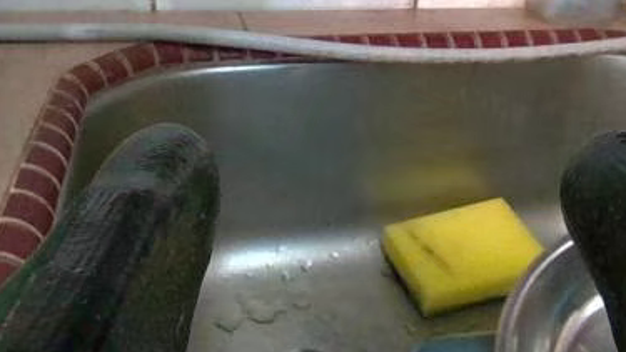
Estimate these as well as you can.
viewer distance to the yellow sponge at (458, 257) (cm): 42.6
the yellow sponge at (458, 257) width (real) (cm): 6.3
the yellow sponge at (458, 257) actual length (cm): 9.2
